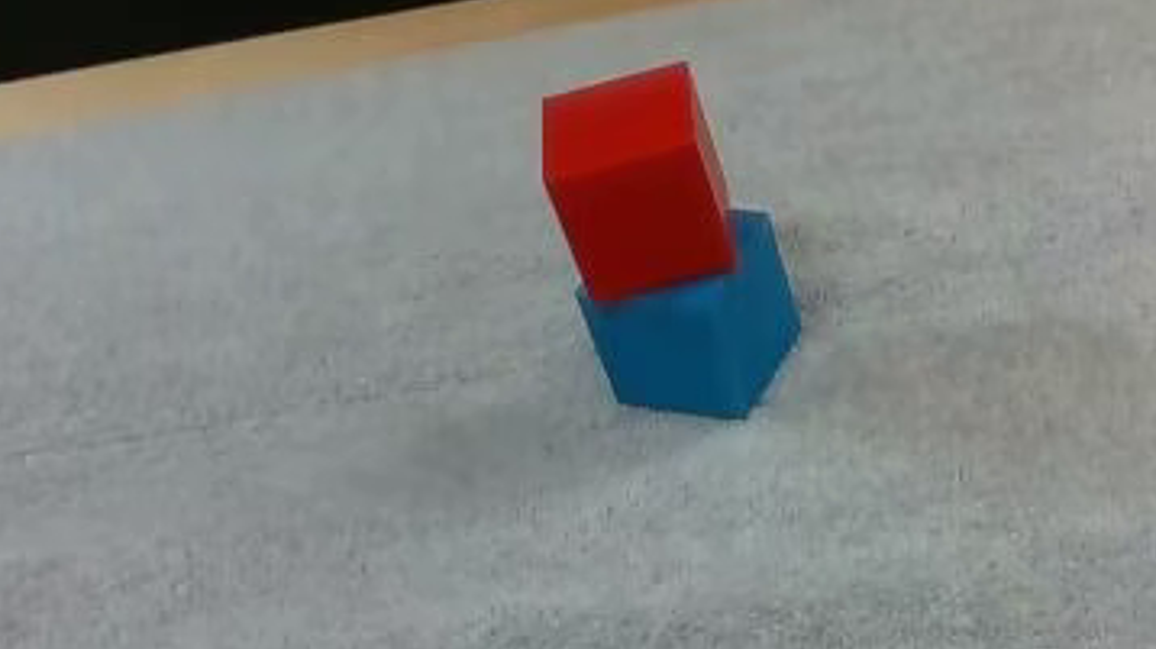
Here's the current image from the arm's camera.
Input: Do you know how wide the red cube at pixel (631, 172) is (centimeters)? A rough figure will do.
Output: 4
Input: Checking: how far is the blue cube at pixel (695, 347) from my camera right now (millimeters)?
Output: 507
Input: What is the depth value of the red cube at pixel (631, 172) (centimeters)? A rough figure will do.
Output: 48
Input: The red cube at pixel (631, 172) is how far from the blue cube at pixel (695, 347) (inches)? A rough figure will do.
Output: 2
